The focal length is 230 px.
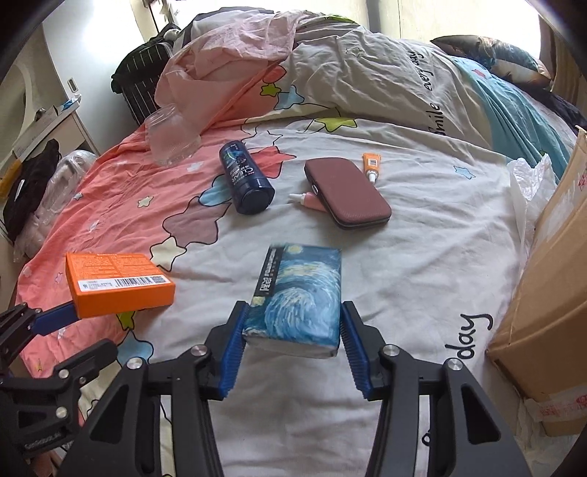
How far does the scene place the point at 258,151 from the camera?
30.2 centimetres

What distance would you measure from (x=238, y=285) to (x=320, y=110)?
31.4 centimetres

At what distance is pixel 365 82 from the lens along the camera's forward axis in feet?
0.906

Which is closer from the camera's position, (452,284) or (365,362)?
(365,362)

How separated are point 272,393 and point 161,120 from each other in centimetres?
41.4

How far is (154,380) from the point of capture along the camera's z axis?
60 mm

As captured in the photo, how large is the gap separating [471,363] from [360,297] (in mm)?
106

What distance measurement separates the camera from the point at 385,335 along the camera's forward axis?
5.67 inches

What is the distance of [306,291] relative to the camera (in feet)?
0.360

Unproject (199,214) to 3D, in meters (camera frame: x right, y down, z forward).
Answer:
(-0.112, -0.043, 0.248)

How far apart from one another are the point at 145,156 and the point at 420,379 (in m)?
0.573

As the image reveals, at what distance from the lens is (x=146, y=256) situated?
0.741ft

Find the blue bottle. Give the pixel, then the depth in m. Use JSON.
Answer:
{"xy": [244, 175], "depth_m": 0.228}

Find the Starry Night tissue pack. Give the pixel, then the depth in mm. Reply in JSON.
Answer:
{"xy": [301, 292], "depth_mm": 109}

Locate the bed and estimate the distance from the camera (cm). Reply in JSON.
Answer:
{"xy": [421, 257], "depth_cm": 17.3}

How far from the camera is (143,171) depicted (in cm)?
35.2

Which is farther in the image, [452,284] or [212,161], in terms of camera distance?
[212,161]

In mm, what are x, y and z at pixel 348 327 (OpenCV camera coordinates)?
(25, 35, 96)

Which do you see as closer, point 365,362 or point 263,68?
point 365,362

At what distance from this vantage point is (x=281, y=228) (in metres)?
0.216
